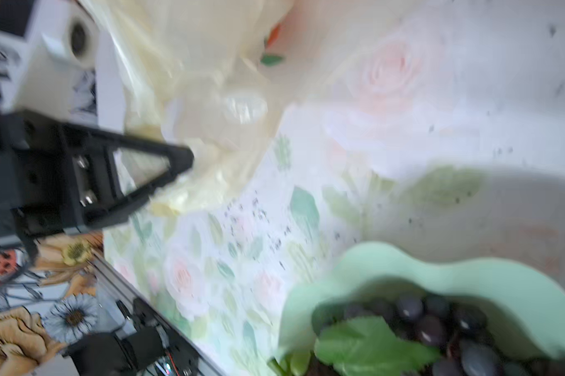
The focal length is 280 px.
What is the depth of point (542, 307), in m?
0.139
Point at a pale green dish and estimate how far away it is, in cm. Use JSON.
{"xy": [536, 319], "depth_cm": 14.5}
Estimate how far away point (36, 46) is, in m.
0.169
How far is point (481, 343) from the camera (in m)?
0.173
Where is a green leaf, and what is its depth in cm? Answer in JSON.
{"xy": [342, 209], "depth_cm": 25.5}
